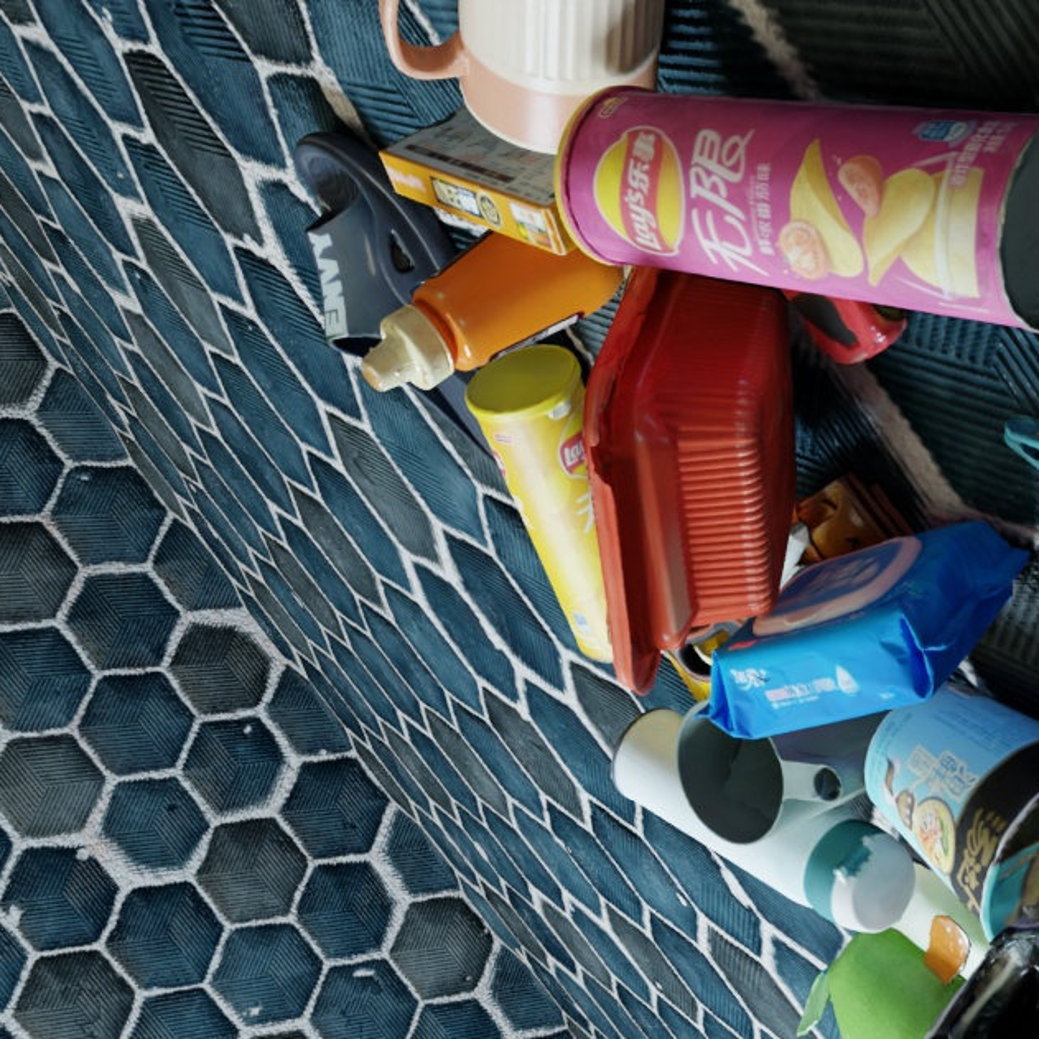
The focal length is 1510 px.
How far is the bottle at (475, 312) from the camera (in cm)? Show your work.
Edges: (370, 385), (620, 268)
Actual span across the view: about 14.0 cm
Span in the image = sqrt((620 - 370)^2 + (385 - 268)^2) = 276 px
Distance from the camera = focal length * actual span / span in the image = 1510 * 14.0 / 276 = 76.6 cm
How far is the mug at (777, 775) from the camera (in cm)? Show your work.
Edges: (678, 773), (864, 781)
Actual span across the view: about 10.4 cm
Span in the image = sqrt((864 - 678)^2 + (781 - 773)^2) = 186 px
Distance from the camera = focal length * actual span / span in the image = 1510 * 10.4 / 186 = 84.4 cm
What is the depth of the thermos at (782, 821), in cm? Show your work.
Edges: (629, 725), (913, 895)
Actual span across the view: about 20.6 cm
Span in the image = sqrt((913 - 629)^2 + (895 - 725)^2) = 331 px
Distance from the camera = focal length * actual span / span in the image = 1510 * 20.6 / 331 = 94.0 cm
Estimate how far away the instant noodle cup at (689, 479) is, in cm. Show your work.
Edges: (635, 268), (652, 686)
Actual span across the view: about 19.1 cm
Span in the image = sqrt((652 - 635)^2 + (686 - 268)^2) = 418 px
Distance from the camera = focal length * actual span / span in the image = 1510 * 19.1 / 418 = 69.0 cm
